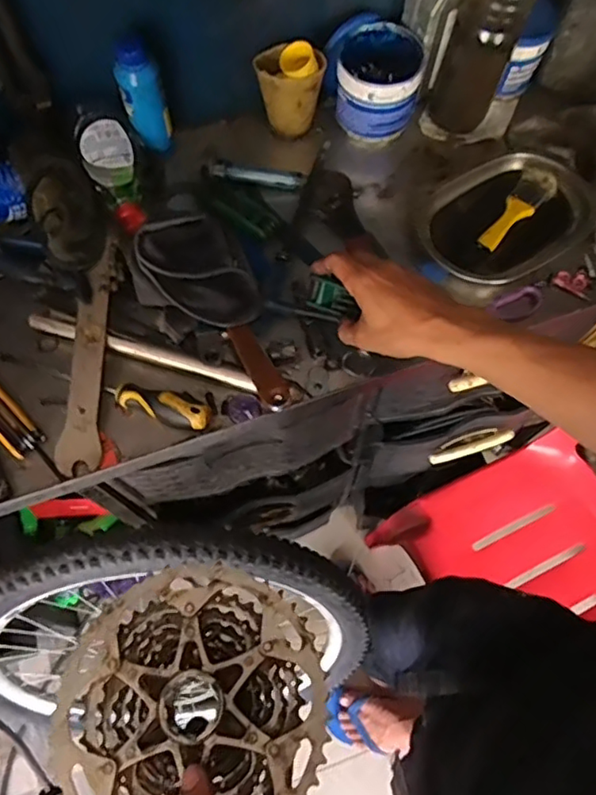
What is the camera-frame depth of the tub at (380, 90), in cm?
73.8
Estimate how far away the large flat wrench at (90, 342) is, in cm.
62.3
